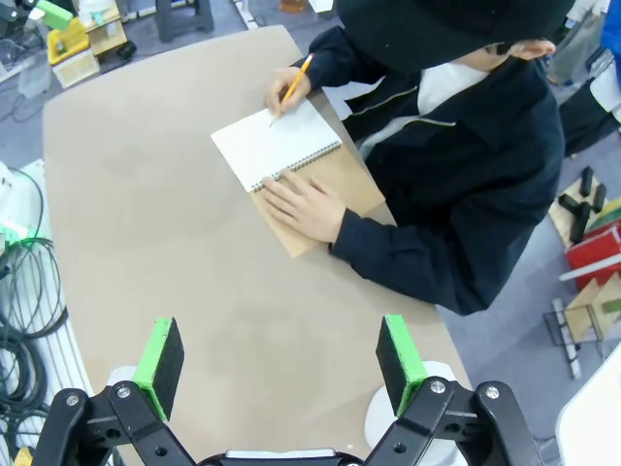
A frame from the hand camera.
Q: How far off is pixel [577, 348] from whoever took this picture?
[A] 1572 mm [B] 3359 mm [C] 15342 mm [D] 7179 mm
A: [A] 1572 mm
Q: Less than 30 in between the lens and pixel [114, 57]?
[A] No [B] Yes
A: [A] No
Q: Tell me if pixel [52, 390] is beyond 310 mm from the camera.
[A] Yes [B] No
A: [A] Yes
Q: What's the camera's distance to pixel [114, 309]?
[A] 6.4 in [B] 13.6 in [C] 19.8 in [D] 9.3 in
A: [C] 19.8 in
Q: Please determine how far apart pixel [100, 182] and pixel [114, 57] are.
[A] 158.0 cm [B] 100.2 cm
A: [A] 158.0 cm
